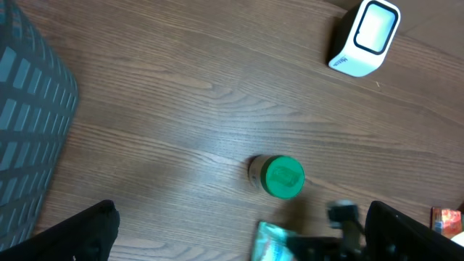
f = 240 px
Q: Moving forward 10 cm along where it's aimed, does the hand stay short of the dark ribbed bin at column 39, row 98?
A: yes
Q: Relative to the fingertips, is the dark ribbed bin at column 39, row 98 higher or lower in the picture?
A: higher
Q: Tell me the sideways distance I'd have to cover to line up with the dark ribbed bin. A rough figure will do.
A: left 21 cm
